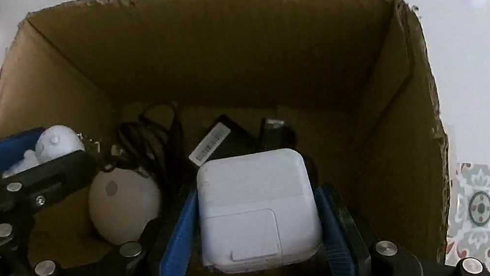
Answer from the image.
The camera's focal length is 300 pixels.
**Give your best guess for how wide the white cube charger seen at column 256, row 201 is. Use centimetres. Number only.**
4.2

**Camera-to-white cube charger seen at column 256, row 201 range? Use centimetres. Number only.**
10.6

